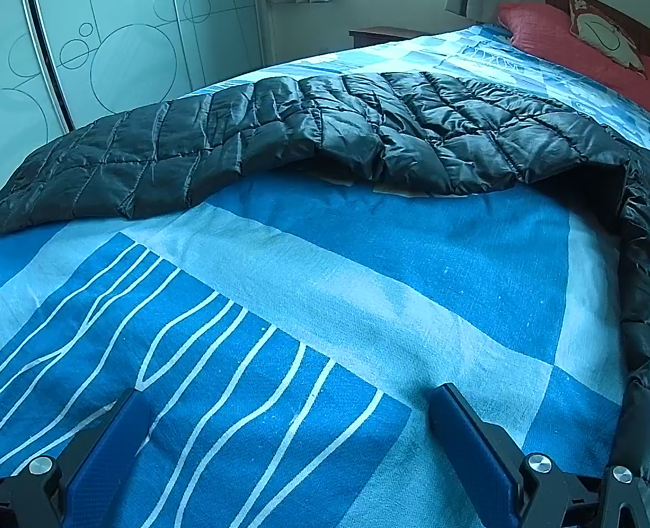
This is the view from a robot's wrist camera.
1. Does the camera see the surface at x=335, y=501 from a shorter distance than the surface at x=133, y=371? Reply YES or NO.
YES
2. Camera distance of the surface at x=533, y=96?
0.224 metres
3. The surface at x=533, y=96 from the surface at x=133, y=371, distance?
0.322 metres
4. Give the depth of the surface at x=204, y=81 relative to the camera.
1.726 metres
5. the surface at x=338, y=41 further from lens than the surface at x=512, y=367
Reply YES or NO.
YES
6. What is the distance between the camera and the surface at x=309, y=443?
0.086 metres
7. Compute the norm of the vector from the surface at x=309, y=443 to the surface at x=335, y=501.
0.018 metres
